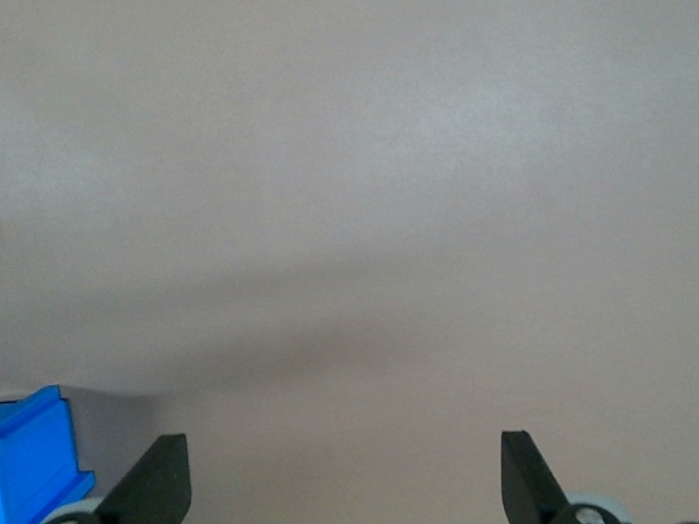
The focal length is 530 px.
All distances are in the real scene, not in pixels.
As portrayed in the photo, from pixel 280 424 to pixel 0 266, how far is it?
1.293 feet

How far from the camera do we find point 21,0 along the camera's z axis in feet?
2.041

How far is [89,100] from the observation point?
0.633 metres

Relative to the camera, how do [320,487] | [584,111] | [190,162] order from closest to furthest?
[584,111]
[190,162]
[320,487]

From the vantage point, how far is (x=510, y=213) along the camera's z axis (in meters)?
0.612

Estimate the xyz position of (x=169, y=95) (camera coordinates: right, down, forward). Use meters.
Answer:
(-0.209, -0.195, 0.624)

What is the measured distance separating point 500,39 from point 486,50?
0.77 inches

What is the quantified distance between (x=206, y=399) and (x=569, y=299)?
460 millimetres

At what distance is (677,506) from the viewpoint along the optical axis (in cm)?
64.7

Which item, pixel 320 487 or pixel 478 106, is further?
pixel 320 487

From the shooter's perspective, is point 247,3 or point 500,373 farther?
point 500,373

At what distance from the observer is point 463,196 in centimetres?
61.4

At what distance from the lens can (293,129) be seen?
61.8cm

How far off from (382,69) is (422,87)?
0.050 meters

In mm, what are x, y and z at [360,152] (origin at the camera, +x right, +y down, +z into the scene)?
(13, -127, 616)

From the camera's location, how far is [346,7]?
1.946 ft

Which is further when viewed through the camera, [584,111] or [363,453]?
[363,453]

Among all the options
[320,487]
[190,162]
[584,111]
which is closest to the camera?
[584,111]

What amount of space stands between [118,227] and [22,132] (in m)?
0.157

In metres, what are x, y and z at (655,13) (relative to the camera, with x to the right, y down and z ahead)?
(0.345, -0.281, 0.566)

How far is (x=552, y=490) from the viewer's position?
115mm

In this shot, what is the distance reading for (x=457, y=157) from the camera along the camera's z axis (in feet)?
1.993

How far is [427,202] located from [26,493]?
0.537 metres
